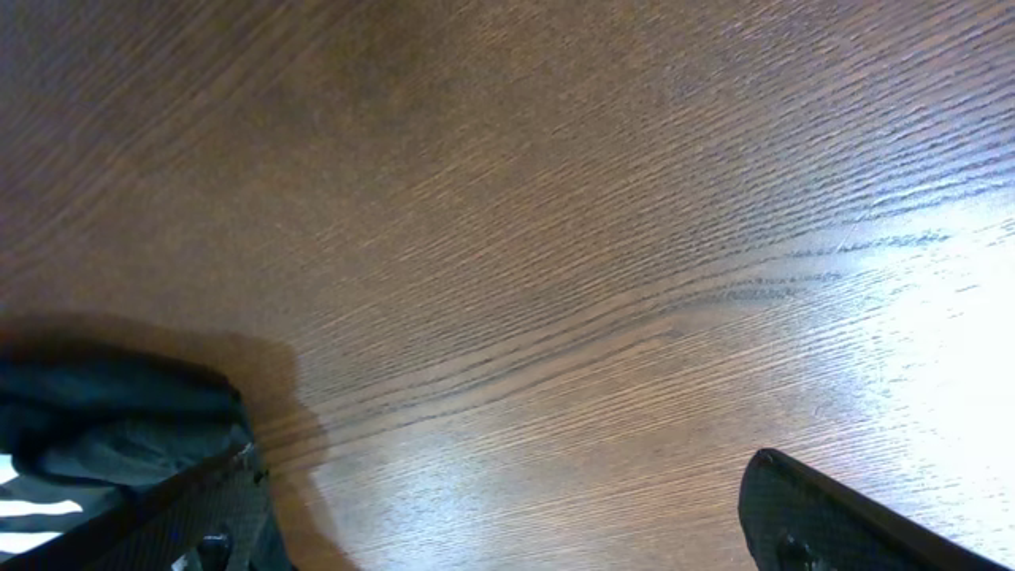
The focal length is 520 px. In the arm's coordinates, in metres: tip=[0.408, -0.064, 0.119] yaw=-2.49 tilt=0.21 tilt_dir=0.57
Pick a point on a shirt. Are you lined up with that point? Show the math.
Shirt: pixel (95, 416)
Spot straight below the gripper: (569, 246)
Gap right in the picture ≈ -0.259 m
Gap up in the picture ≈ -0.117 m
Picture right, in the arm's axes = (cos(yaw), sin(yaw)) = (cos(-2.49), sin(-2.49)) = (-0.795, -0.606)
Picture up, in the arm's axes = (-sin(yaw), cos(yaw)) = (0.606, -0.795)
Move = gap right × picture right + gap up × picture up = -0.259 × (-0.795, -0.606) + (-0.117) × (0.606, -0.795) = (0.135, 0.250) m
New position = tip + move = (0.408, -0.064) + (0.135, 0.250) = (0.543, 0.186) m
Length of the move = √(0.135² + 0.250²) = 0.284 m
Lined up (within 0.02 m)? 0.284 ≥ 0.02, so no
